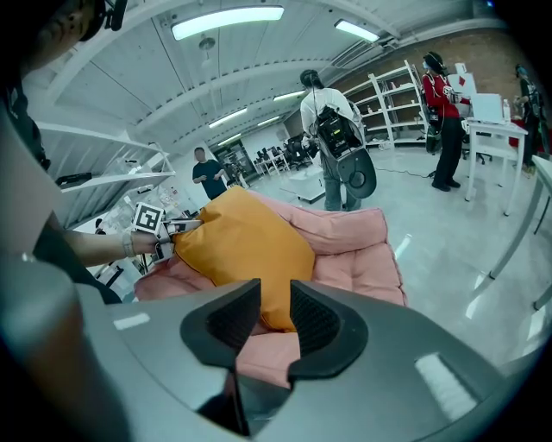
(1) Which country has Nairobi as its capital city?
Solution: Nairobi is the capital city of Kenya.
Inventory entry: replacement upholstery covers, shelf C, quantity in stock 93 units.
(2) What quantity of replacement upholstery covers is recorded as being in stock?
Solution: 93 units
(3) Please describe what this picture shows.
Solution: A wide-angle view of a bright indoor workspace shows a yellow cushion on pink padded furniture in front of a gripper, with several people, shelves and tables in the background.
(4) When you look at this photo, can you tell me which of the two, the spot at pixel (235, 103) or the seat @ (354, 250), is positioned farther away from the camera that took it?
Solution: The spot at pixel (235, 103)
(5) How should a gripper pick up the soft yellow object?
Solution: Pinch a corner or edge firmly, then lift.
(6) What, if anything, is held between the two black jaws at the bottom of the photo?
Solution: Nothing; the jaws appear empty.
